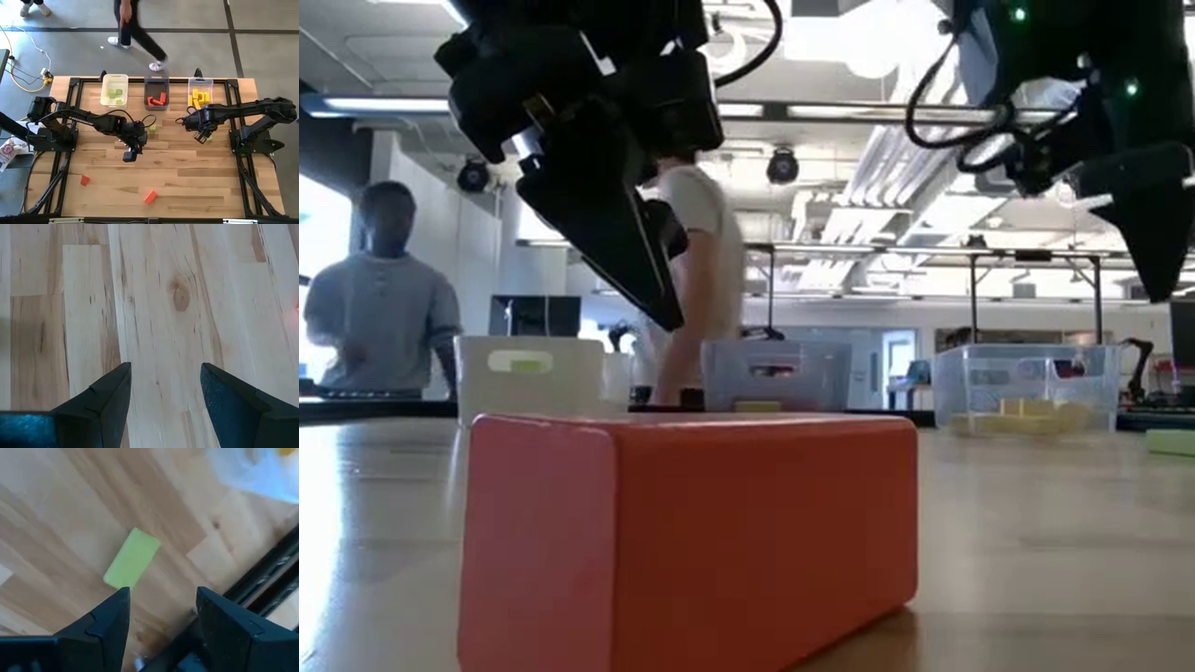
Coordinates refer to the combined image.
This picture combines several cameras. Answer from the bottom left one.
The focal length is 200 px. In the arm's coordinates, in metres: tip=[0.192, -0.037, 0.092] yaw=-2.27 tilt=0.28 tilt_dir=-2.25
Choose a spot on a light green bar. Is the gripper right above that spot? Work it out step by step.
Light green bar: at (132, 559)
Going straight down, the gripper lands at: (130, 546)
Offset right in the picture ≈ 0.002 m
Offset up in the picture ≈ -0.013 m
Picture right, in the arm's axes = (cos(yaw), sin(yaw)) = (cos(-2.27), sin(-2.27)) = (-0.644, -0.765)
Picture up, in the arm's axes = (-sin(yaw), cos(yaw)) = (0.765, -0.644)
Move = offset right * picture right + offset up * picture up = 0.002 * (-0.644, -0.765) + (-0.013) * (0.765, -0.644) = (-0.011, 0.007) m
Goal = tip + move = (0.192, -0.037) + (-0.011, 0.007) = (0.181, -0.030) m
Distance to move = sqrt((-0.011)^2 + 0.007^2) = 0.013 m
Lined up (within 0.02 m)? 0.013 < 0.02, so yes
